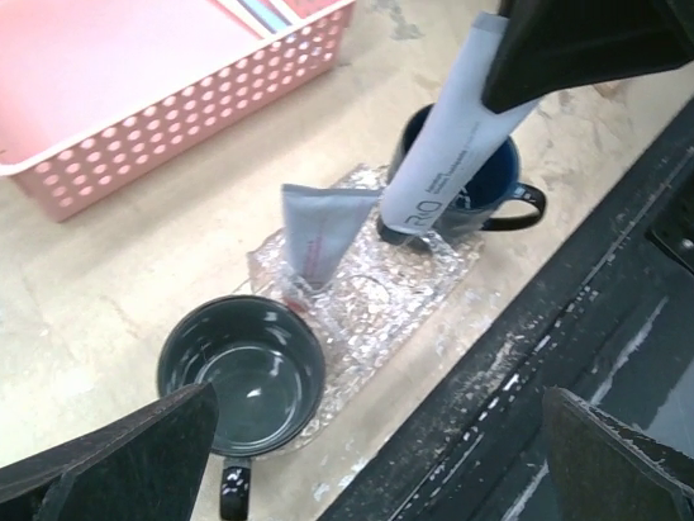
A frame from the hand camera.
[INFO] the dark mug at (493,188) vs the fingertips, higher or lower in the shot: higher
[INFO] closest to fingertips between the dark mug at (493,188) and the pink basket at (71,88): dark mug
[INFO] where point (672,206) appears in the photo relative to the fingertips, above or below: above
